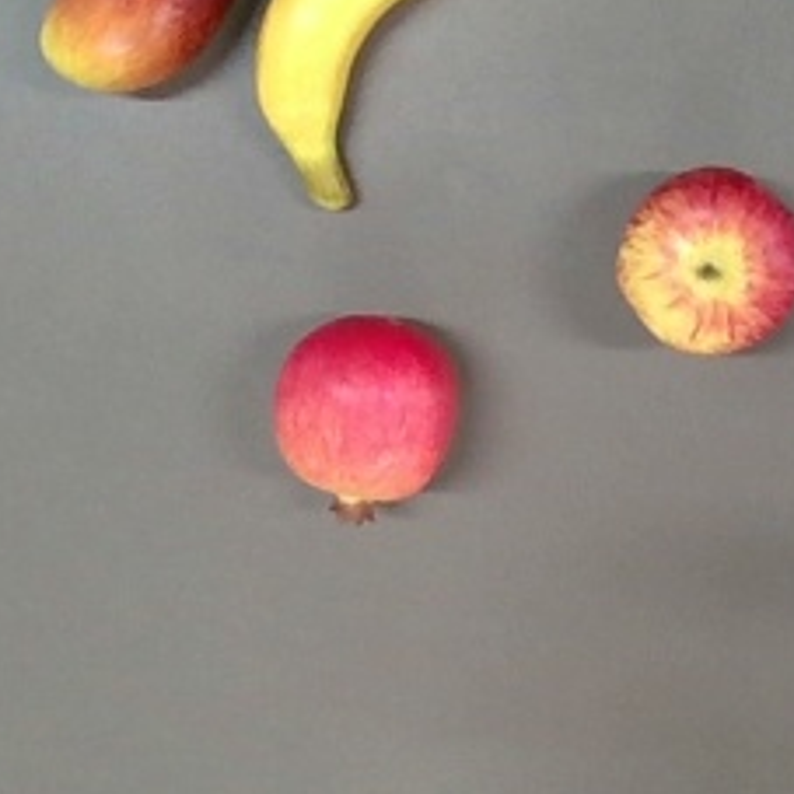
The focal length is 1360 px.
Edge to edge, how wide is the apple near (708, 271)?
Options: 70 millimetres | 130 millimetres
70 millimetres
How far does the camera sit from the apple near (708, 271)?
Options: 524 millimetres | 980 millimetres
524 millimetres
